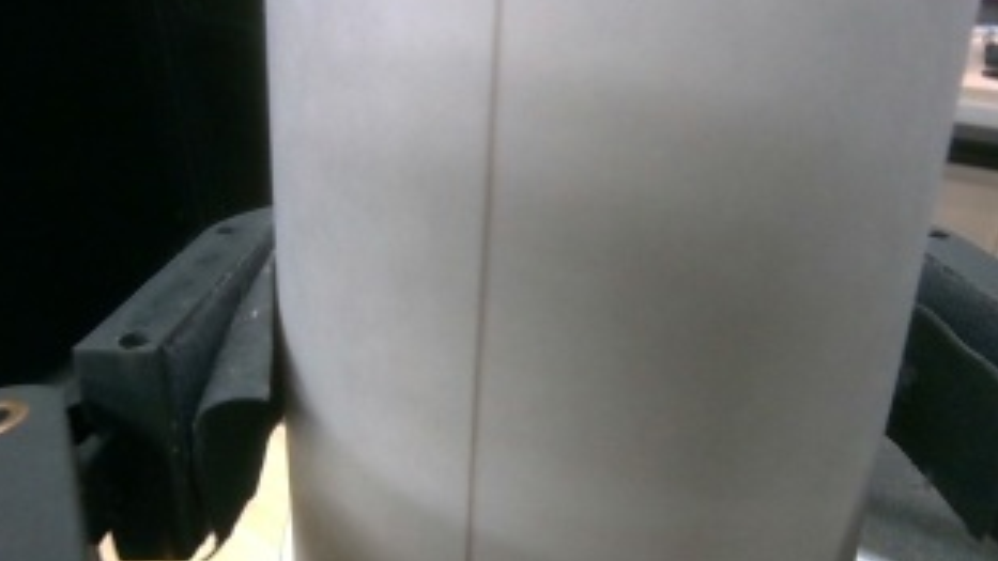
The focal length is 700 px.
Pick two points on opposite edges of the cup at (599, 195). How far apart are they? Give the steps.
Physical size ≈ 6.0 cm
Opposite edges: (274, 195), (935, 195)
Size in the image = 935 - 274 = 661 px
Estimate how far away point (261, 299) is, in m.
0.081
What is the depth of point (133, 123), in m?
1.283
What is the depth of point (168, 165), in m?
1.382
